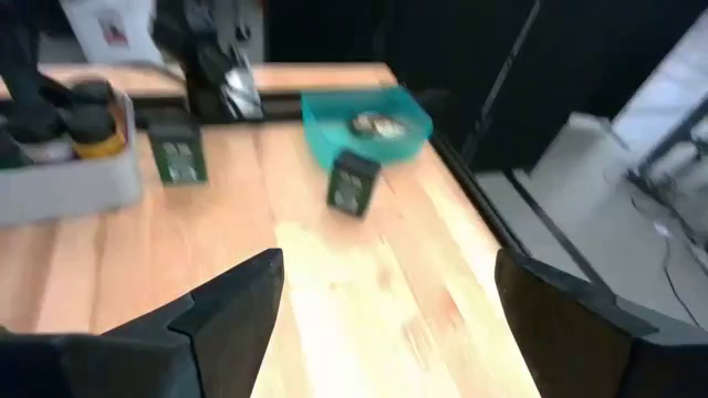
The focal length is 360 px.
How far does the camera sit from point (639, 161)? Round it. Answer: about 226 centimeters
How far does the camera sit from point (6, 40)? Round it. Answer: about 26 centimeters
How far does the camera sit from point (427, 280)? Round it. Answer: about 44 centimeters
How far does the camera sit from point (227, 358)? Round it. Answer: about 7 centimeters
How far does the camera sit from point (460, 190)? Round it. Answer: about 56 centimeters
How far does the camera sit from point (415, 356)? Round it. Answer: about 38 centimeters
